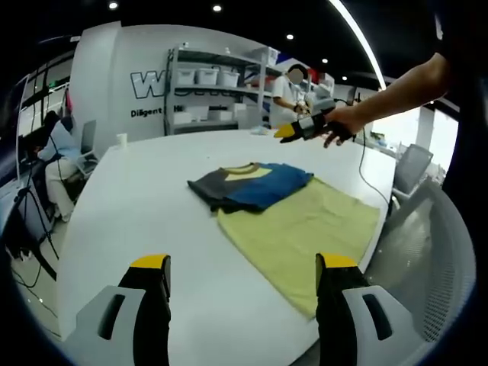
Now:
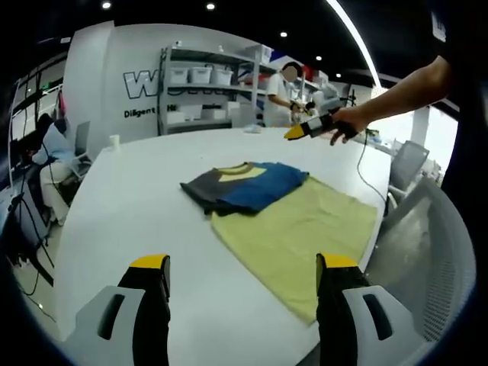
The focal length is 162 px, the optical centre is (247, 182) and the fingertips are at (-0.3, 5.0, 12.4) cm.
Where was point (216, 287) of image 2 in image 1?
[220, 281]
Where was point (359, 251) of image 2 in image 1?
[360, 250]
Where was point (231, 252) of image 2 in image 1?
[236, 247]
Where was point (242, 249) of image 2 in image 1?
[247, 245]
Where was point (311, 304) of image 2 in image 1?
[312, 300]
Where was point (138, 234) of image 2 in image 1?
[144, 231]
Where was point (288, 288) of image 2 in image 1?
[291, 284]
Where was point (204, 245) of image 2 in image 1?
[210, 241]
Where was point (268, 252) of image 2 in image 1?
[272, 248]
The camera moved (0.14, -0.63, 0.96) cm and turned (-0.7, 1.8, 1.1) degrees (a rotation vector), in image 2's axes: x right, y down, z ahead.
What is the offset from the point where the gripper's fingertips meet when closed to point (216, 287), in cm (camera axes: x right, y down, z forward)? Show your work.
In image 1: (220, 281)
Lens distortion: too large to triangulate
Depth by eye: about 17.0 cm
Right of the camera: about -3.9 cm
Down from the camera: about 13.1 cm
Offset = (right, down, depth) - fingertips = (-3.9, 13.1, 17.0) - (-0.3, 5.0, 12.4) = (-3.6, 8.1, 4.6) cm
Would the fingertips close on that exact spot? no
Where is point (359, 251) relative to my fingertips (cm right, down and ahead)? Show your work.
In image 1: (360, 250)
Lens distortion: too large to triangulate
Depth by eye: about 22.1 cm
Right of the camera: about 20.3 cm
Down from the camera: about 12.4 cm
Offset = (right, down, depth) - fingertips = (20.3, 12.4, 22.1) - (-0.3, 5.0, 12.4) = (20.6, 7.4, 9.7) cm
Would the fingertips close on that exact spot? no
